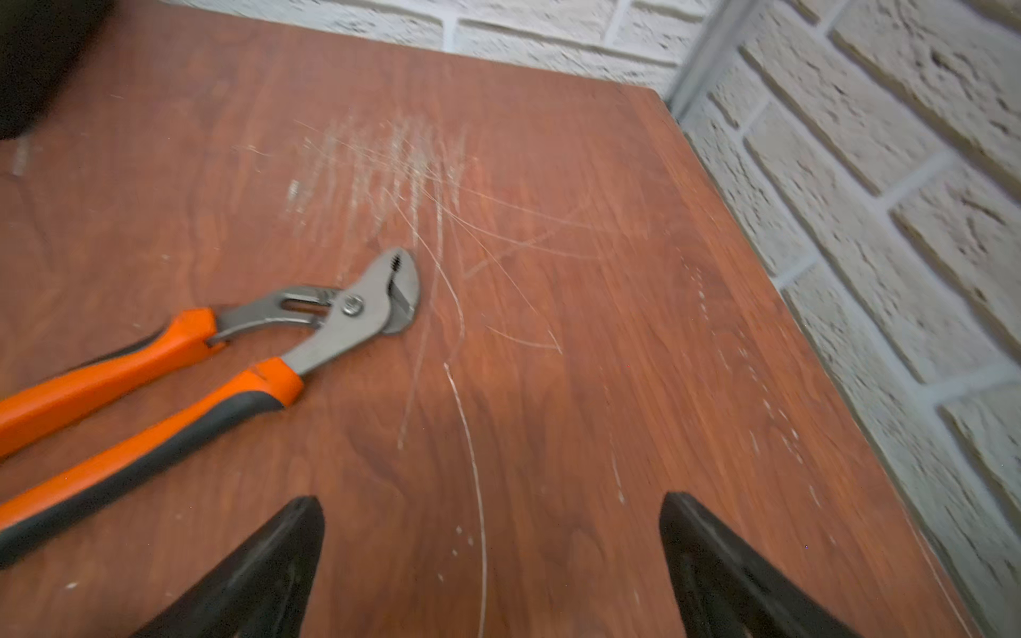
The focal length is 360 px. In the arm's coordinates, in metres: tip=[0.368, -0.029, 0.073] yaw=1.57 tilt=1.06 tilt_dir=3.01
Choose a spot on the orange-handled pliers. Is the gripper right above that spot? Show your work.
Orange-handled pliers: at (354, 309)
Spot straight below the gripper: (465, 534)
Gap right in the image ≈ -0.058 m
Gap up in the image ≈ 0.083 m
Image right, in the arm's axes = (cos(yaw), sin(yaw)) = (cos(1.57), sin(1.57)) = (0.001, 1.000)
Image up, in the arm's axes = (-sin(yaw), cos(yaw)) = (-1.000, 0.001)
Move = gap right * image right + gap up * image up = -0.058 * (0.001, 1.000) + 0.083 * (-1.000, 0.001) = (-0.083, -0.058) m
Goal = tip + move = (0.368, -0.029) + (-0.083, -0.058) = (0.285, -0.087) m
Length of the move = sqrt((-0.083)^2 + (-0.058)^2) = 0.101 m
Lined up (within 0.02 m)? 0.101 >= 0.02, so no
